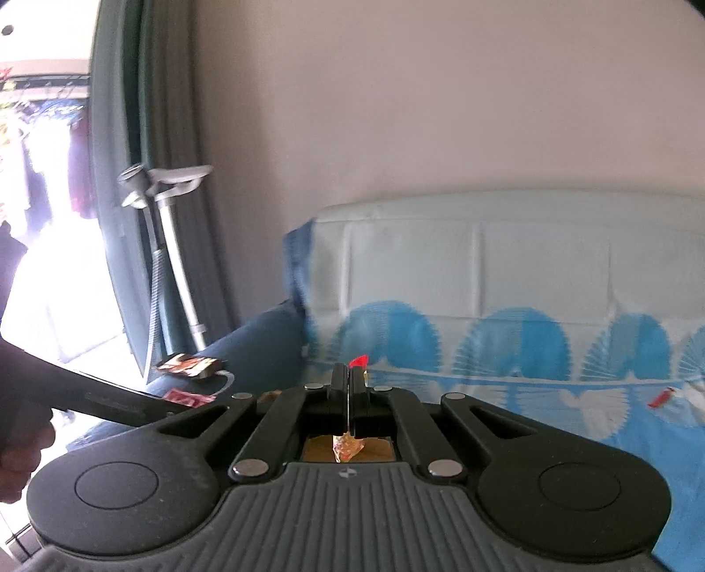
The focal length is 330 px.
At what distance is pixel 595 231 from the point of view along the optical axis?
55.2 cm

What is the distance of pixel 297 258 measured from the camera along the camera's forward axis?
0.84 m

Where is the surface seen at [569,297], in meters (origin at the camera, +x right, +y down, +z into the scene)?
(0.471, 0.004, 0.590)

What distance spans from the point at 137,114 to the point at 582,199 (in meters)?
1.33

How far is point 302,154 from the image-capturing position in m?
0.94

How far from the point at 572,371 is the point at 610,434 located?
0.593 feet

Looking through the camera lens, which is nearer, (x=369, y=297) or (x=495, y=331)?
(x=495, y=331)

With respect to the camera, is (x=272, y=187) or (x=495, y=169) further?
(x=272, y=187)

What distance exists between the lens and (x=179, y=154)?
0.97 meters

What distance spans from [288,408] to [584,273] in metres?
0.72

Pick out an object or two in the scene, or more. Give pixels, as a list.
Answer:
- thin red-ended candy bar [358, 361]

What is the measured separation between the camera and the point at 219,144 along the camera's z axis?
1047 mm

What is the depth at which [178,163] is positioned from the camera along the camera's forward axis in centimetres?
97.2

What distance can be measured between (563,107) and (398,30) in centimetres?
49.2

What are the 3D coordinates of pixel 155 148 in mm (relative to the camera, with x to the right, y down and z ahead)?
(-643, -489, 880)

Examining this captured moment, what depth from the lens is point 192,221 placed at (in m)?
1.03

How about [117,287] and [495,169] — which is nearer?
[495,169]

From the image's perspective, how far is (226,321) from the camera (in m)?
1.20
